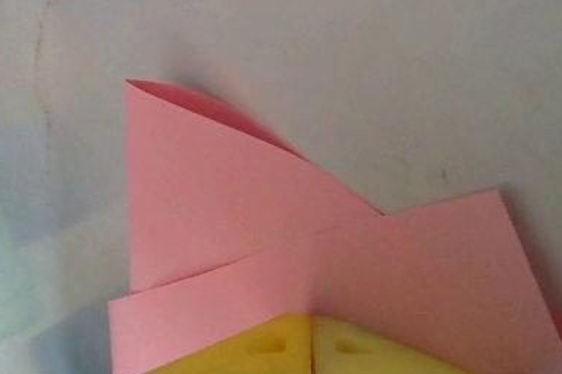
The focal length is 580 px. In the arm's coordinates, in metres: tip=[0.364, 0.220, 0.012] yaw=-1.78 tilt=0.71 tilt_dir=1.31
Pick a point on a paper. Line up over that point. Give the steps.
Paper: pixel (279, 226)
Going straight down, the gripper lands at: (317, 340)
Error right in the image: about -0.006 m
Error up in the image: about 0.021 m
Image right, in the arm's axes = (cos(yaw), sin(yaw)) = (cos(-1.78), sin(-1.78)) = (-0.208, -0.978)
Image up, in the arm's axes = (-sin(yaw), cos(yaw)) = (0.978, -0.208)
Move = error right * image right + error up * image up = -0.006 * (-0.208, -0.978) + 0.021 * (0.978, -0.208) = (0.022, 0.001) m
Goal = tip + move = (0.364, 0.220) + (0.022, 0.001) = (0.386, 0.221) m
Distance to move = sqrt(0.022^2 + 0.001^2) = 0.022 m
Already lined up (within 0.02 m)? 0.022 >= 0.02, so no
